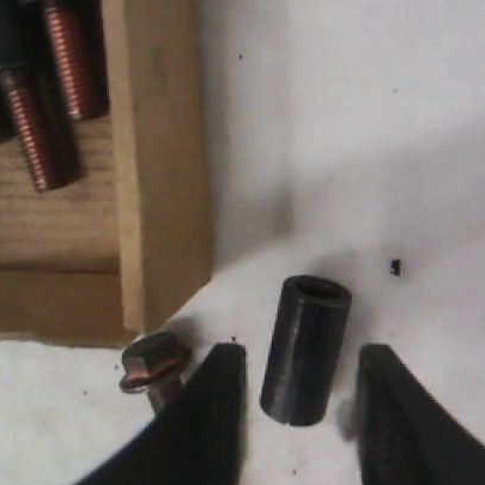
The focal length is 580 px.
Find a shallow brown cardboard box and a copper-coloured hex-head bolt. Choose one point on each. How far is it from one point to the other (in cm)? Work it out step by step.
Shallow brown cardboard box: pixel (92, 261), depth ≈ 17.0 cm
Copper-coloured hex-head bolt: pixel (18, 82), depth ≈ 15.3 cm
Gap across the image ≈ 4.9 cm
Depth gap = 17.0 - 15.3 = 1.7 cm
Distance = sqrt(gap across the image^2 + depth gap^2) = sqrt(4.9^2 + 1.7^2) = 5.2 cm
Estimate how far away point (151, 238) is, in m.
0.124
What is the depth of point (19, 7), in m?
0.147
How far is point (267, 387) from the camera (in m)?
0.150
